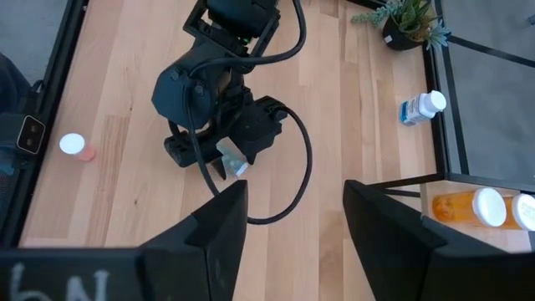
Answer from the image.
point-to-point distance the pinkish bottle near (75, 147)–the white cap near (487, 203) (inches)	20
the pinkish bottle near (75, 147) est. width (inches)	1
